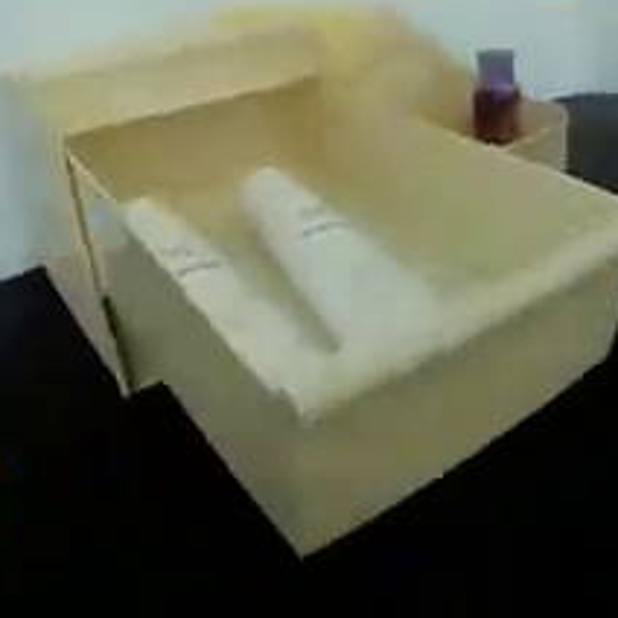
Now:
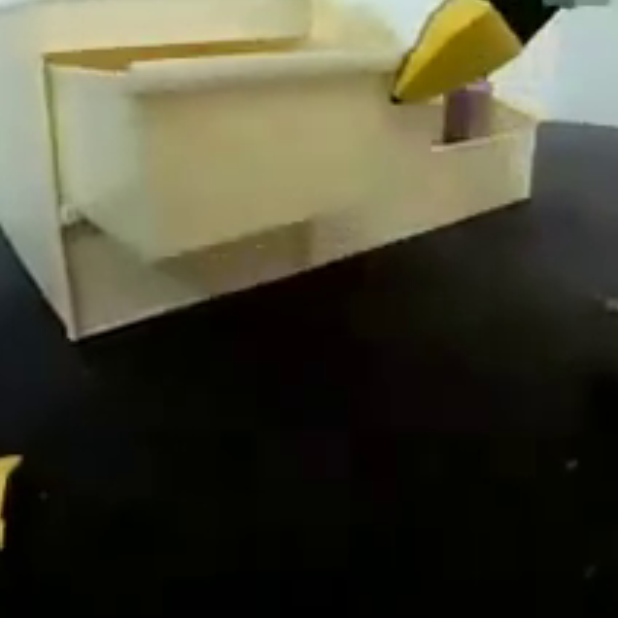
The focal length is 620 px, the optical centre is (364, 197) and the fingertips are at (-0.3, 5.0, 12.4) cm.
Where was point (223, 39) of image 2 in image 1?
[246, 92]
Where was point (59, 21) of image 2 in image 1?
[82, 98]
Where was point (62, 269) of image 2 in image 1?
[107, 329]
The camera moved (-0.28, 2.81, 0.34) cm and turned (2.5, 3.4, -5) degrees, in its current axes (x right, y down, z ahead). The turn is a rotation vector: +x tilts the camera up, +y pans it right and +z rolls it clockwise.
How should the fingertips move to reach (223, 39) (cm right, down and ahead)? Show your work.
Same point in image 1: (246, 92)
Lens distortion: small
Corrected for the turn = (246, 92) rotated by (-2.5, -3.4, 5) degrees = (217, 107)
Parallax in y = 107 - 39 = 68 px
Pixels from centre = 107 - 197 = -90 px
Depth = (focal length * move down - pixels from centre * move ahead) / parallax = (620 * 2.81 - (-90) * 0.34) / 68 = (1742.2 - (-30.6)) / 68 = 1772.8 / 68 = 26.1 cm
Right of the camera ~ -6.2 cm
Down from the camera ~ -6.9 cm
From the fingertips = (right, down, depth) - fingertips = (-6.2, -6.9, 26.1) - (-0.3, 5.0, 12.4) = (-5.9, -11.9, 13.7) cm
Is that point where the fingertips would close? no
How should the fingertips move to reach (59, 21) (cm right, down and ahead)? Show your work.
Same point in image 1: (82, 98)
Lens distortion: too large to triangulate
Estimated depth ~ 21.0 cm
Right of the camera ~ -11.7 cm
Down from the camera ~ -6.7 cm
From the fingertips = (right, down, depth) - fingertips = (-11.7, -6.7, 21.0) - (-0.3, 5.0, 12.4) = (-11.4, -11.7, 8.6) cm
Is that point where the fingertips would close? no
